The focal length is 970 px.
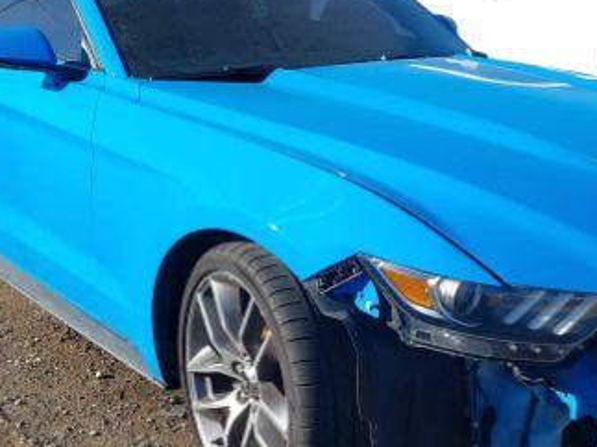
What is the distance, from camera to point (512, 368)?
226 cm

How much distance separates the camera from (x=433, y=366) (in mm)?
2315

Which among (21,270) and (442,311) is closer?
(442,311)

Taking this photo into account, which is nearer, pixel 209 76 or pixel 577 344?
pixel 577 344

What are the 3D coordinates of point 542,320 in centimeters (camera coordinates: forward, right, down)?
(216, 55, 22)

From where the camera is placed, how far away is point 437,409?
2.34 m

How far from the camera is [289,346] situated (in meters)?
2.41

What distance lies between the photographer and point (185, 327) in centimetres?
287

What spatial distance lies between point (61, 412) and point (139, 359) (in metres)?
0.49

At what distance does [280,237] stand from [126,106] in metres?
0.90

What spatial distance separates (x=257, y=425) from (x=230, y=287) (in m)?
0.39

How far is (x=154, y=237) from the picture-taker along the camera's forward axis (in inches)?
114

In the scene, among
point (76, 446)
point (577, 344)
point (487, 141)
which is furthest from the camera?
point (76, 446)

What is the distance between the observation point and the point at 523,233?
226cm

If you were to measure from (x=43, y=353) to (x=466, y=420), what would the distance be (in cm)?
204

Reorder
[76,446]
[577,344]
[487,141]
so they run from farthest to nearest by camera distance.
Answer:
[76,446] → [487,141] → [577,344]

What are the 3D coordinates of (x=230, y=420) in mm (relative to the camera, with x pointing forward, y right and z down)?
(2798, -192, 557)

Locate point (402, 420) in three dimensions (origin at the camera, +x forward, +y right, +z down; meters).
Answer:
(2.31, 0.25, 0.47)

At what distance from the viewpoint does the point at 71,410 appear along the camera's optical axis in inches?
135

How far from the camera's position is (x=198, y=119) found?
2886mm

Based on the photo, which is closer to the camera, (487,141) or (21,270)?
(487,141)

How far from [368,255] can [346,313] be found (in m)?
0.14

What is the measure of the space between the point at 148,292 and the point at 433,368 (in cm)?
102
